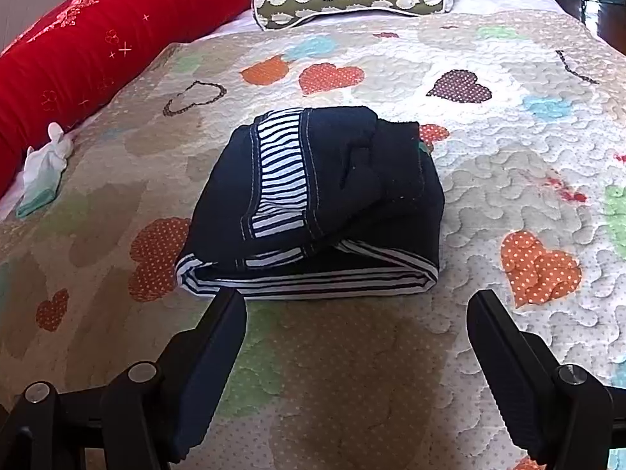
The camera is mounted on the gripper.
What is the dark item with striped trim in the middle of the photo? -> A folded piece of clothing
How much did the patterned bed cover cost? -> The photo can't show that.
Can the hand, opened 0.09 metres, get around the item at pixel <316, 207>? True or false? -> False
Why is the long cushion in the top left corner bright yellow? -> It isn't yellow; the long cushion in the top left corner is red.
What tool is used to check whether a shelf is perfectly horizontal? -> A spirit level
